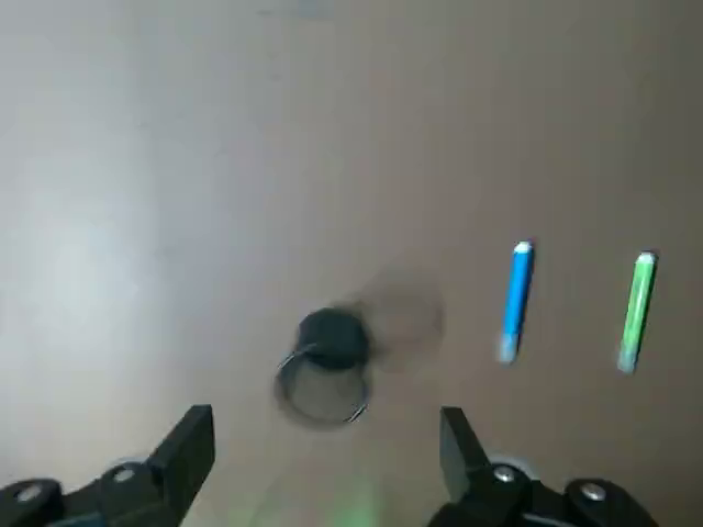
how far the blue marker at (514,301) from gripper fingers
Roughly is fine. 0.33 m.
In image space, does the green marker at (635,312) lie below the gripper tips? No.
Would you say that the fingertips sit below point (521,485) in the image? No.
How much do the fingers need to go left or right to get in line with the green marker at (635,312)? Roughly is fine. 0.30 m to the right.
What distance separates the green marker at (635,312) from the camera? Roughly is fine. 0.43 m.
